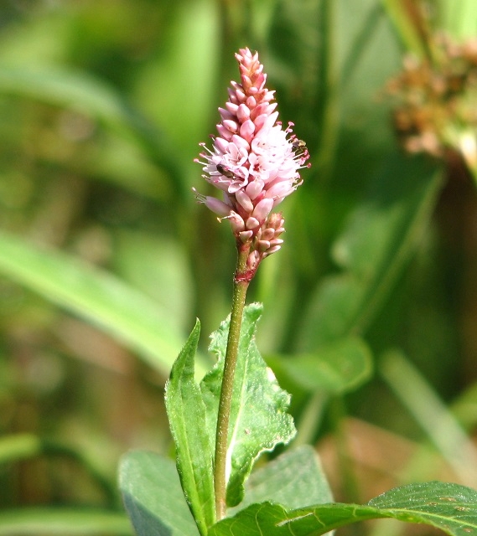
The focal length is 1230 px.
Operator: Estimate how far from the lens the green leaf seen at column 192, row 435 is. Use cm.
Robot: 22.8
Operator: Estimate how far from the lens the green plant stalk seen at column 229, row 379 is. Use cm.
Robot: 21.9
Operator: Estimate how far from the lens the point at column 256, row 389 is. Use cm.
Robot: 24.6
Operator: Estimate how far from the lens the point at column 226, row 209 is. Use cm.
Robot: 22.9
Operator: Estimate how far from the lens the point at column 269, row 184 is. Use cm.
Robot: 22.9
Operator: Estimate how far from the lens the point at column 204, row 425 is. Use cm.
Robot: 23.1
